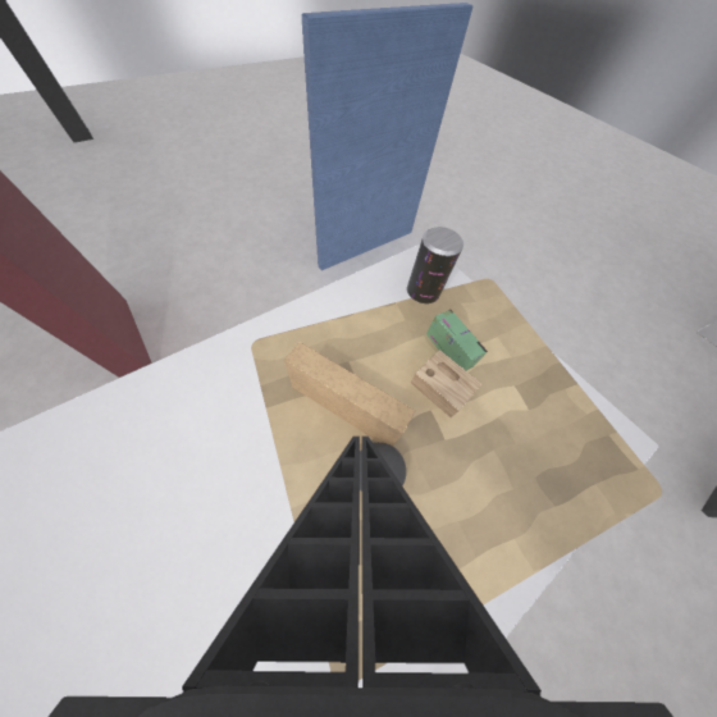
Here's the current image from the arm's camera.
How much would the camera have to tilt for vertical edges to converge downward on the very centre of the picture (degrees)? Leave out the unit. 30
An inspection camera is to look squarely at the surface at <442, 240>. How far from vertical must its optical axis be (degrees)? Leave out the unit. 0
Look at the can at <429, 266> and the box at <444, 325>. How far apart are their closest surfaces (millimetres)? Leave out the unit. 53
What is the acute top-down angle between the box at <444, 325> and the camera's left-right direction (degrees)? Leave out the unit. 61
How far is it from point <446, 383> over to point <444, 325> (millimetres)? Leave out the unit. 93
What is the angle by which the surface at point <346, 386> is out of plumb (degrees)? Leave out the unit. 90
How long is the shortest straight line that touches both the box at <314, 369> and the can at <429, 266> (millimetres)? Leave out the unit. 231
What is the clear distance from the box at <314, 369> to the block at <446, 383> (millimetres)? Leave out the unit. 70
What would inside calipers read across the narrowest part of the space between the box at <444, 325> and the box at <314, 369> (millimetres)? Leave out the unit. 139
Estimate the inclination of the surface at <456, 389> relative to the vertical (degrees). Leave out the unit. 90
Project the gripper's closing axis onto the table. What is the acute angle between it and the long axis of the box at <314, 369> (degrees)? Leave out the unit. 32
